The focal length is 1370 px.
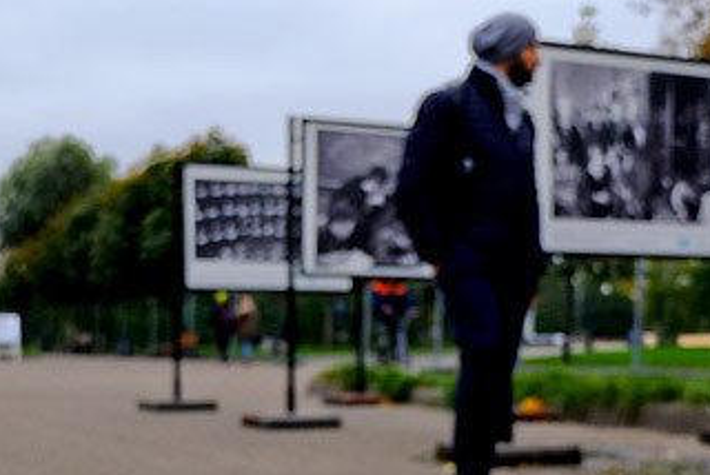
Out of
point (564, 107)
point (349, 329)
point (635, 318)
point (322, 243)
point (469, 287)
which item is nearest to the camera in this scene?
point (469, 287)

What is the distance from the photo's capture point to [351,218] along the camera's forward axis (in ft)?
39.6

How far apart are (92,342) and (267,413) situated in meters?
38.3

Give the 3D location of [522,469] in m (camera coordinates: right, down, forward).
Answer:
(0.98, 1.36, 7.95)

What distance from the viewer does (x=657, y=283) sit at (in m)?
18.1

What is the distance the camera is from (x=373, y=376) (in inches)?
621

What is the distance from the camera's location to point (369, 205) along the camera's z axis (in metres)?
12.1

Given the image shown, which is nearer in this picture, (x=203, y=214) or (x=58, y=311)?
(x=203, y=214)

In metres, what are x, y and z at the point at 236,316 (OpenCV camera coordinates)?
(-2.93, 1.96, 33.96)

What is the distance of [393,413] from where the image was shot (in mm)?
13191

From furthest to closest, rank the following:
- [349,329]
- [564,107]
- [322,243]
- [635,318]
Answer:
[349,329], [635,318], [322,243], [564,107]

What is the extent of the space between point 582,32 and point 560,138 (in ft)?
84.3

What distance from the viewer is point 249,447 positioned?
375 inches

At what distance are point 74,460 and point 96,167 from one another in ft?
209

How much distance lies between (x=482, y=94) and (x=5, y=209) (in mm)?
69551

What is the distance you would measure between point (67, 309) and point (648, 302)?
126 ft

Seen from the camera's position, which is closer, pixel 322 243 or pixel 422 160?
pixel 422 160

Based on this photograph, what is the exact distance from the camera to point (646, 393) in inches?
439

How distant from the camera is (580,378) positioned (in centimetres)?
1241

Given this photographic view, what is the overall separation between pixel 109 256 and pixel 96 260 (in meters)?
0.64

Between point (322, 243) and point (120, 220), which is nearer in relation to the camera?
point (322, 243)

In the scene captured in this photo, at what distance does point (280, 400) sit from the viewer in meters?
16.0

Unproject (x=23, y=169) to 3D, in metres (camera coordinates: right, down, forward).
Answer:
(-17.32, -3.48, 72.68)
